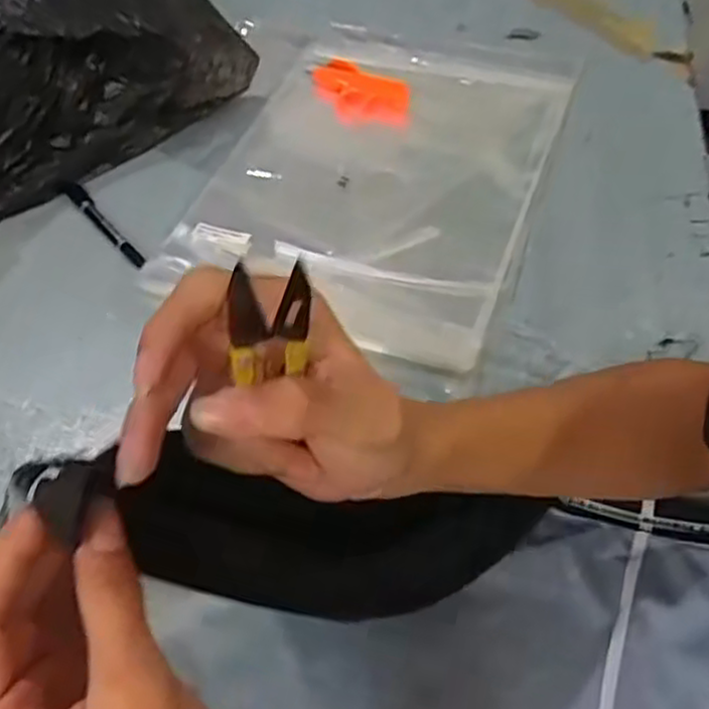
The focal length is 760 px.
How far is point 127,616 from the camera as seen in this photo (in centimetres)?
21.6

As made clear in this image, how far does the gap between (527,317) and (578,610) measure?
21.9 cm

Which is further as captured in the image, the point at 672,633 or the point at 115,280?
the point at 115,280

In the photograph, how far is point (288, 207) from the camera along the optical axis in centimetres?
63.5

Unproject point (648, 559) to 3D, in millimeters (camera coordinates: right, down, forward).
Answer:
(163, 115, 434)

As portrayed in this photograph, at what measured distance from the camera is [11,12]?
1.932 ft

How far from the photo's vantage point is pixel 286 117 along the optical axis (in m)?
0.737

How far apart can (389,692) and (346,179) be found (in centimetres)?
42.5

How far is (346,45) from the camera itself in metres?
0.790

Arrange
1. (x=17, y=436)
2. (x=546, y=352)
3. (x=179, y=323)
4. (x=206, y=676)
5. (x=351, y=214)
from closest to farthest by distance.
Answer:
(x=179, y=323) → (x=206, y=676) → (x=17, y=436) → (x=546, y=352) → (x=351, y=214)

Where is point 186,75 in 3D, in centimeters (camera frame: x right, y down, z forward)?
(-15.8, -26.1, 70.7)

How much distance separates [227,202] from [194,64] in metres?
0.181

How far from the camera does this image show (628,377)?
0.403 m

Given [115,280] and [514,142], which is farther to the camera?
[514,142]

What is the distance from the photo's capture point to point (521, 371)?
530mm

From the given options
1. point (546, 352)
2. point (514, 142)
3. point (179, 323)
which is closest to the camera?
point (179, 323)

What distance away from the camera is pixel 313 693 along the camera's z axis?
39.2 cm

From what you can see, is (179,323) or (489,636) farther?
(489,636)

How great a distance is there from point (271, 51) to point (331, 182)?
223 mm

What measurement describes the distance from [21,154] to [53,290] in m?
0.153

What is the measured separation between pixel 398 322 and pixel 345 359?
0.285m

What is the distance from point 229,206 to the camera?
63.5 centimetres

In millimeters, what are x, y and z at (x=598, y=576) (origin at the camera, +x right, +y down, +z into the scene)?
(135, 124, 429)
